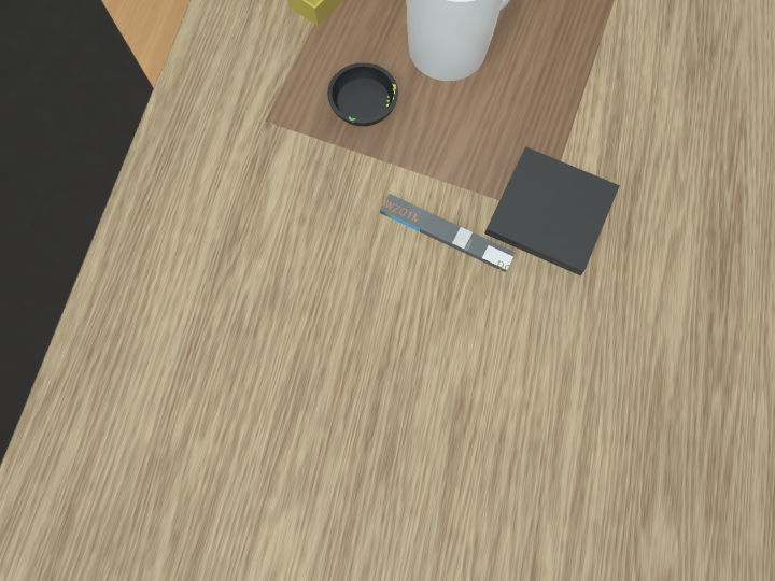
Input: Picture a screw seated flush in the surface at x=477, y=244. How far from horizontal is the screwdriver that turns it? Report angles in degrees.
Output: 90
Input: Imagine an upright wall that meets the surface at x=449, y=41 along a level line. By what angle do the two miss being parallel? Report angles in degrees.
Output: 2
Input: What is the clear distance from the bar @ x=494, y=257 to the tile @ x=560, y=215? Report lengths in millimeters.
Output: 6
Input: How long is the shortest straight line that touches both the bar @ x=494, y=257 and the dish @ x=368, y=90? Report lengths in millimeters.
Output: 59
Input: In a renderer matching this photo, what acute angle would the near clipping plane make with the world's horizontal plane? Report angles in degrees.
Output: 18
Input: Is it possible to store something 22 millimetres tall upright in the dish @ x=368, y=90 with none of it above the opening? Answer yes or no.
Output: No
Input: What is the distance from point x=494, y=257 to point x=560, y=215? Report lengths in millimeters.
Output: 59
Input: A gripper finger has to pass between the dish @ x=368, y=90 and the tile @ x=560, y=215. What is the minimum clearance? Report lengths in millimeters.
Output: 105
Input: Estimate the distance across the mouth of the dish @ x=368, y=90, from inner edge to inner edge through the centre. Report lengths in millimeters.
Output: 49
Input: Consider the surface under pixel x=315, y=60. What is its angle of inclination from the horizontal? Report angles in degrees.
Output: 0
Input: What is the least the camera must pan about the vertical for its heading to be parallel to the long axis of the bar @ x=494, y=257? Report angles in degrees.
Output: 62
